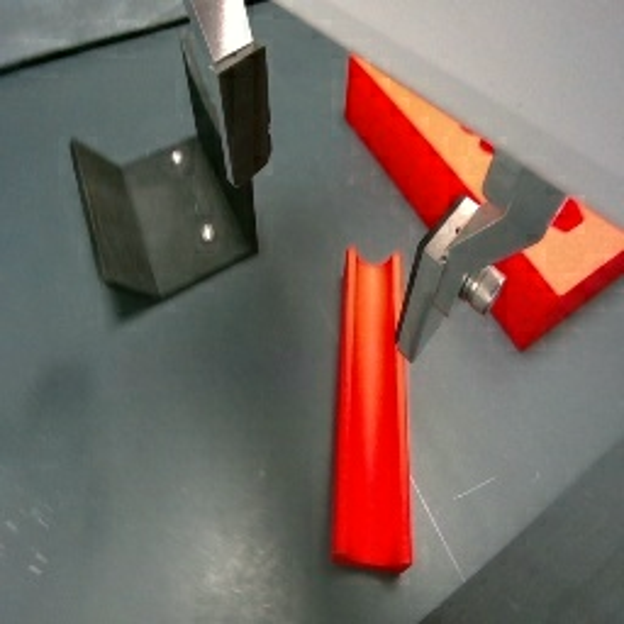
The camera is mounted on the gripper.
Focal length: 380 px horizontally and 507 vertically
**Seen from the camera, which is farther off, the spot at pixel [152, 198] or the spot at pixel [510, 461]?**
The spot at pixel [152, 198]

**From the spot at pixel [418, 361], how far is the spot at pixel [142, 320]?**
7.5 inches

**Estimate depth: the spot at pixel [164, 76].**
15.6 inches

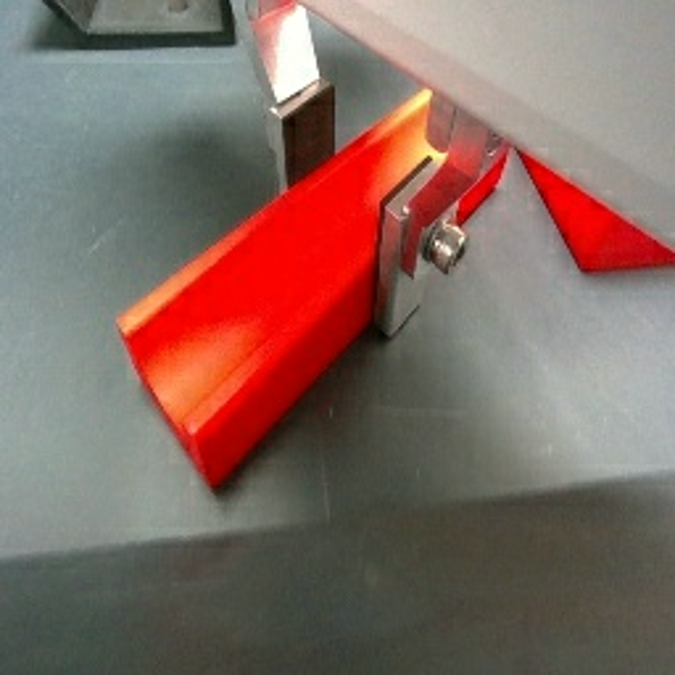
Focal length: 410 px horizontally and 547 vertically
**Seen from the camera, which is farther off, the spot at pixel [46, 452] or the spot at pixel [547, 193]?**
The spot at pixel [547, 193]

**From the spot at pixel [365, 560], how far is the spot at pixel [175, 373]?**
2.4 inches

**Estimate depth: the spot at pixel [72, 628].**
3.2 inches

